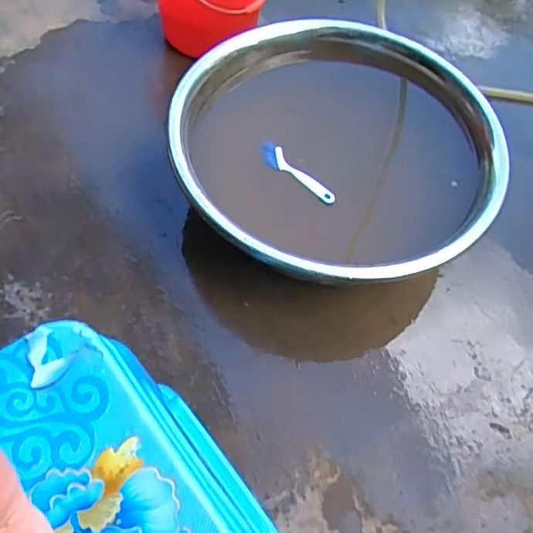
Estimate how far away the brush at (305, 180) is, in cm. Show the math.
Edge pixels: (262, 143), (331, 205)
True size across the view ≈ 17.0 cm
Size in pixels = sqrt((331 - 262)^2 + (205 - 143)^2) = 93 px
Focal length ≈ 520 px
Depth = focal length * true size / size in pixels = 520 * 17.0 / 93 = 95.1 cm
